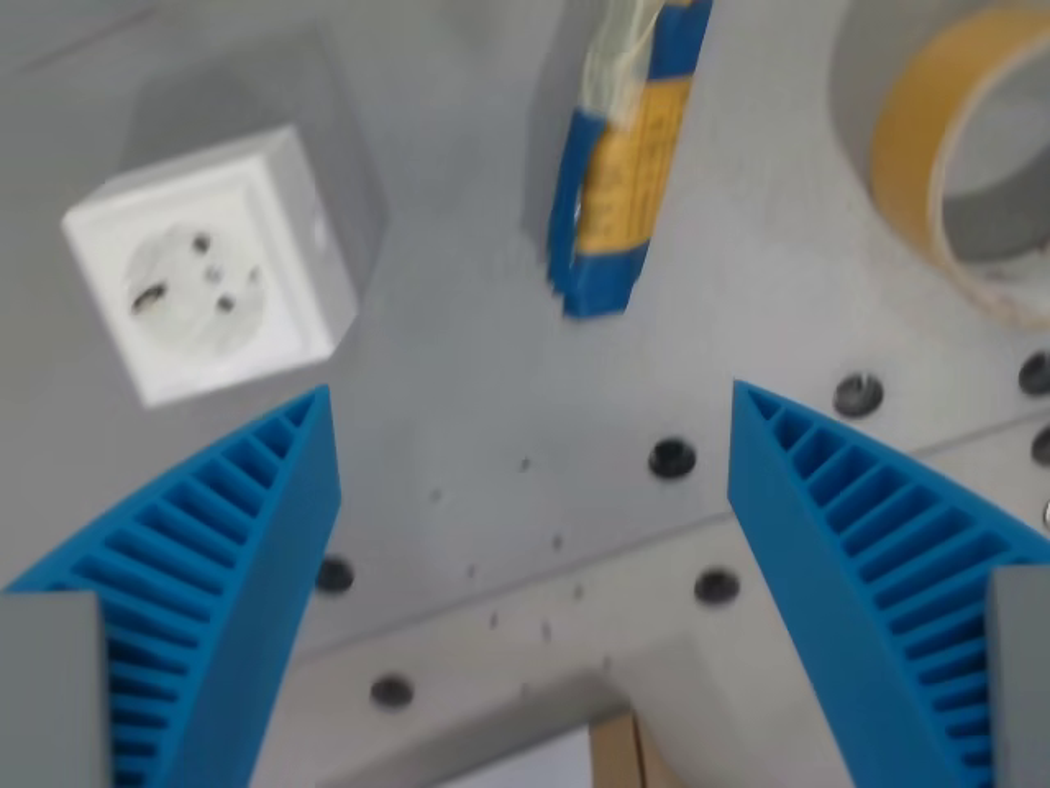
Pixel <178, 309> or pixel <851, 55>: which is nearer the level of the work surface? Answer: Pixel <851, 55>
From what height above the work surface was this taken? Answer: Roughly 33.2 centimeters
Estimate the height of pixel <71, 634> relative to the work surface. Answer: Roughly 25.8 centimeters
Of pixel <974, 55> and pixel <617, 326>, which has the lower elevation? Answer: Pixel <617, 326>
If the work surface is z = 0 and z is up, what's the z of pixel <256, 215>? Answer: Roughly 4.9 centimeters
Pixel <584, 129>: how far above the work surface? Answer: Roughly 2.9 centimeters
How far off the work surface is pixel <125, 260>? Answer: Roughly 4.6 centimeters
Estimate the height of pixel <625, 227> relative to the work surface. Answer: Roughly 3.1 centimeters
